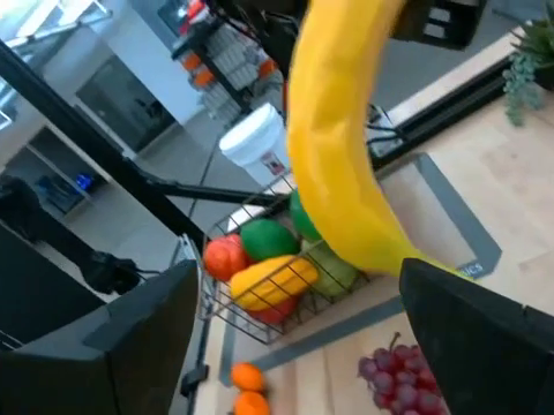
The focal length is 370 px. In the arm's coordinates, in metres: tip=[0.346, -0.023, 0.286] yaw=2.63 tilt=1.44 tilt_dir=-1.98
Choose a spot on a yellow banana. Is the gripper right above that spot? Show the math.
Yellow banana: pixel (349, 24)
Spot straight below the gripper: below the image
Gap right in the image ~ 0.054 m
Gap up in the image ~ 0.068 m
Image right, in the arm's axes = (cos(yaw), sin(yaw)) = (cos(2.63), sin(2.63)) = (-0.872, 0.490)
Image up, in the arm's axes = (-sin(yaw), cos(yaw)) = (-0.490, -0.872)
Move = gap right * image right + gap up * image up = 0.054 * (-0.872, 0.490) + 0.068 * (-0.490, -0.872) = (-0.080, -0.033) m
Target = tip + move = (0.346, -0.023) + (-0.080, -0.033) = (0.266, -0.056) m
Distance to move = sqrt((-0.080)**2 + (-0.033)**2) = 0.087 m
Lined up (within 0.02 m)? 0.087 >= 0.02, so no
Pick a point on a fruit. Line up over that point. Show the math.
Fruit: pixel (287, 270)
Spot straight below the gripper: below the image
Gap right in the image ~ -0.122 m
Gap up in the image ~ 0.274 m
Image right, in the arm's axes = (cos(yaw), sin(yaw)) = (cos(2.63), sin(2.63)) = (-0.872, 0.490)
Image up, in the arm's axes = (-sin(yaw), cos(yaw)) = (-0.490, -0.872)
Move = gap right * image right + gap up * image up = -0.122 * (-0.872, 0.490) + 0.274 * (-0.490, -0.872) = (-0.028, -0.299) m
Target = tip + move = (0.346, -0.023) + (-0.028, -0.299) = (0.318, -0.322) m
Distance to move = sqrt((-0.028)**2 + (-0.299)**2) = 0.300 m
Already lined up (within 0.02 m)? 0.300 >= 0.02, so no
